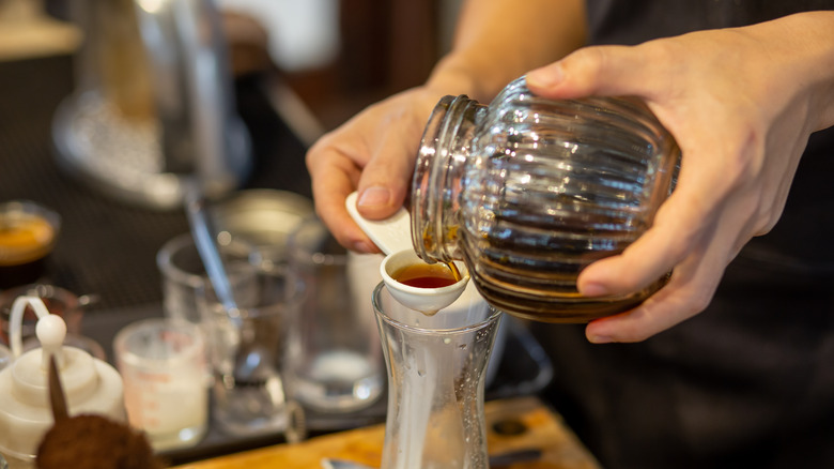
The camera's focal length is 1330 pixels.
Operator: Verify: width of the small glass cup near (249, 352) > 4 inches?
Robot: no
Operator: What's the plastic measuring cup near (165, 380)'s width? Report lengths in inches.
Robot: The width of the plastic measuring cup near (165, 380) is 1.9 inches.
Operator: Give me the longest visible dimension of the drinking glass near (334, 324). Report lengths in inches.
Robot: At its longest, the drinking glass near (334, 324) measures roughly 4.7 inches.
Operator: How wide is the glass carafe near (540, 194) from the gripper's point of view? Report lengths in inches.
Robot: The span of the glass carafe near (540, 194) from edge to edge is 4.5 inches.
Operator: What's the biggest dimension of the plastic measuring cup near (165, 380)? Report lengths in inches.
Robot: The maximum extent of the plastic measuring cup near (165, 380) is roughly 3.0 inches.
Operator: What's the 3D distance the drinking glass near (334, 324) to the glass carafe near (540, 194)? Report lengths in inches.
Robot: The Euclidean distance from the drinking glass near (334, 324) to the glass carafe near (540, 194) measures 11.5 inches.
